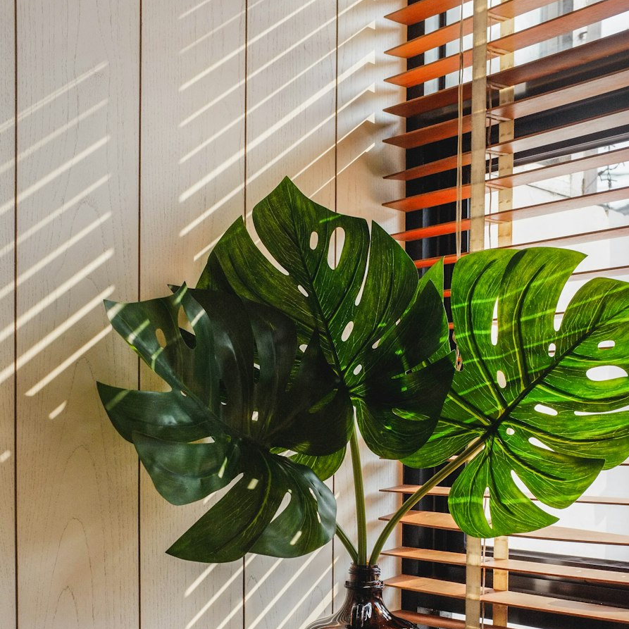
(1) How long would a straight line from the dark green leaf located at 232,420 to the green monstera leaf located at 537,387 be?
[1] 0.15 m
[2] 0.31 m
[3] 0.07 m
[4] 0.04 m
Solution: 2
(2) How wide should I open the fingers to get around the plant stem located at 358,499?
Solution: 0.01 m
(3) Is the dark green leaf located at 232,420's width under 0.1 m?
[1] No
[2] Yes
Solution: 1
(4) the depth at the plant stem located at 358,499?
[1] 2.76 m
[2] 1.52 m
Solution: 2
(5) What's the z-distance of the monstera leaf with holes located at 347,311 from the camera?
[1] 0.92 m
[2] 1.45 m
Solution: 2
